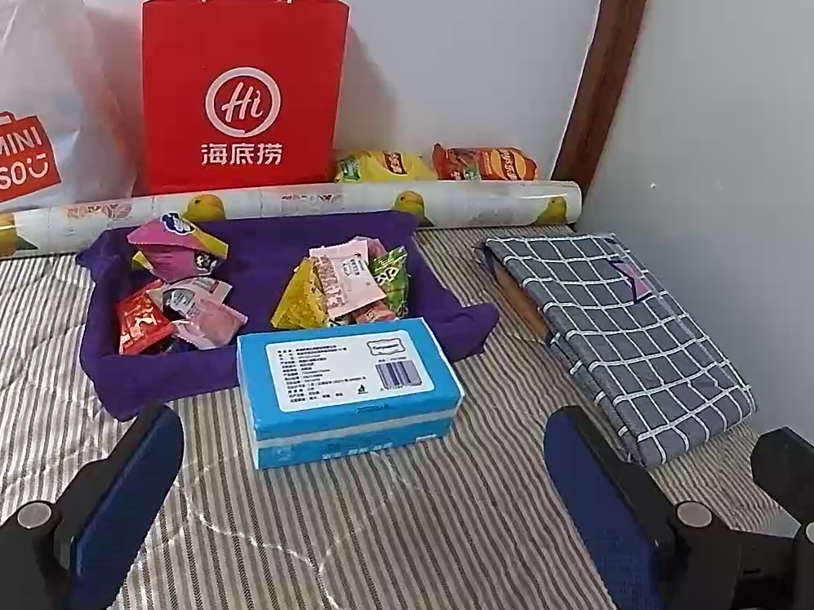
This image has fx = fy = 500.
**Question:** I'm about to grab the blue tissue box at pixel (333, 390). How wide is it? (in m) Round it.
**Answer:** approx. 0.10 metres

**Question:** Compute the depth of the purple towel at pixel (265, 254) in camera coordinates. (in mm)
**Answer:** approx. 556 millimetres

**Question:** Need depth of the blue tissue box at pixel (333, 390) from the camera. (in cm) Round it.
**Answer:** approx. 34 centimetres

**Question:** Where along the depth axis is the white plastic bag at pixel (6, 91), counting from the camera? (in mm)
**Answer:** approx. 393 millimetres

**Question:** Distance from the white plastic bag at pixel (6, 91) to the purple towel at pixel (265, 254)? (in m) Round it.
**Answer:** approx. 0.34 metres

